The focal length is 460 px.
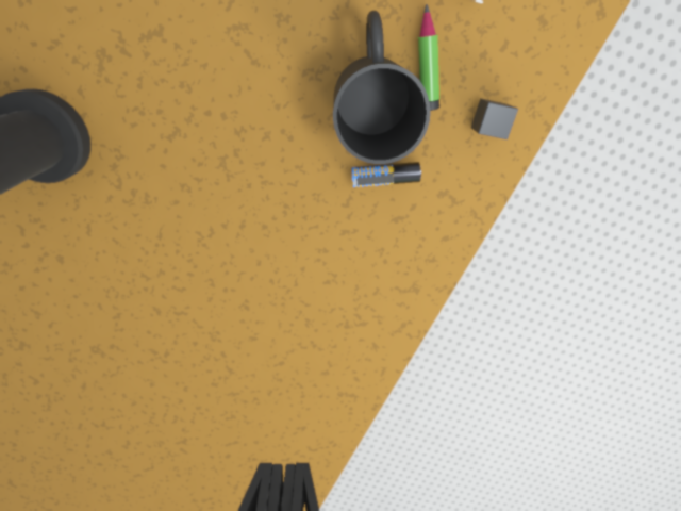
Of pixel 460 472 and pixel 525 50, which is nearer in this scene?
pixel 525 50

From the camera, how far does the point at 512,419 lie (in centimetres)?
179.4

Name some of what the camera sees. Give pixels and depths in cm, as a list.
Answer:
- cube [494,118]: 43.0 cm
- battery [386,174]: 46.3 cm
- mug [379,103]: 44.8 cm
- marker [429,60]: 41.7 cm

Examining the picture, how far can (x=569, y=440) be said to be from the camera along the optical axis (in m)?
1.847

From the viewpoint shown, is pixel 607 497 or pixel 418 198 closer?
pixel 418 198

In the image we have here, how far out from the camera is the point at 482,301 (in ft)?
5.072

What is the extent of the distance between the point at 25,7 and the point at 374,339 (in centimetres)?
49.4

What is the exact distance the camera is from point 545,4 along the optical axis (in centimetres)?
41.4

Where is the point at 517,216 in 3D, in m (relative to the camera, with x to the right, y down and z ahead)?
(0.547, -0.120, 1.408)

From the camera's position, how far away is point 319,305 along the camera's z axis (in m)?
0.556

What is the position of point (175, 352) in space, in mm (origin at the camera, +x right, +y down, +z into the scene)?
(-213, 125, 587)

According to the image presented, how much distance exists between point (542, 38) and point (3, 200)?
575 mm

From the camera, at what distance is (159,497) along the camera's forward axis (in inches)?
28.09

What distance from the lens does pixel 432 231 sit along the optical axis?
0.514 metres

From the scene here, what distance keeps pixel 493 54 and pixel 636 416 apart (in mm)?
1888

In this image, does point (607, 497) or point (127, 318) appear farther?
point (607, 497)

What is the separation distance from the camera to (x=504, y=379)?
170.0cm

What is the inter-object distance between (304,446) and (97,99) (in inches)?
20.41
